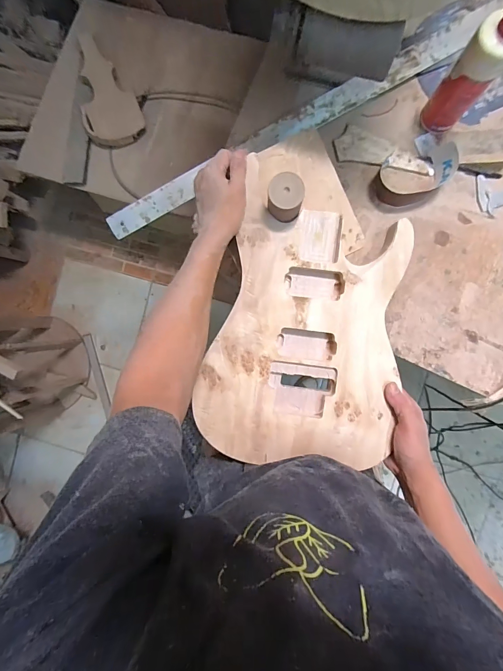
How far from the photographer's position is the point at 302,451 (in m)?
0.47

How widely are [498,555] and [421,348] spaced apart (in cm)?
128.9

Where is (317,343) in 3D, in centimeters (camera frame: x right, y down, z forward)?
(9.7, 1.2, 48.1)

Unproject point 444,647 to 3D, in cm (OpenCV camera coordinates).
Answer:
(10.6, 17.1, 17.9)

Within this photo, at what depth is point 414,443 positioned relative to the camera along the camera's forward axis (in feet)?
1.45

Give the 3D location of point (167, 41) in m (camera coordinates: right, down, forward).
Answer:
(-0.262, -0.914, 1.011)

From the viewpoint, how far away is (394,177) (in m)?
0.61

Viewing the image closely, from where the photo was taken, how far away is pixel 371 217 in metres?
0.62

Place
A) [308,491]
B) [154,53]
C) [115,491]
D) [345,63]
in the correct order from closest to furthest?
[115,491] < [308,491] < [345,63] < [154,53]

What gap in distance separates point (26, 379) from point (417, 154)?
1.45 metres

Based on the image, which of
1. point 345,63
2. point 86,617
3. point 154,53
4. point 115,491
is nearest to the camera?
point 86,617

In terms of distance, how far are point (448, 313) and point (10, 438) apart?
167.6cm

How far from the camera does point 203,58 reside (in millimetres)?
1002

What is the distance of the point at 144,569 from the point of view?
0.18 meters

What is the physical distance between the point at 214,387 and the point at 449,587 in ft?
1.08

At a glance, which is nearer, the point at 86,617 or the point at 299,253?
the point at 86,617

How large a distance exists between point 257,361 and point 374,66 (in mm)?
389

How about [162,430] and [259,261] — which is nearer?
[162,430]

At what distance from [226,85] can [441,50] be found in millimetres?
634

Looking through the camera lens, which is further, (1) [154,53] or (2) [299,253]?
(1) [154,53]

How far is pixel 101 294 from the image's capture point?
138.9 centimetres

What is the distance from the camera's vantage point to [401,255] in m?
0.46

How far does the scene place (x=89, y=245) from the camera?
135.7 centimetres
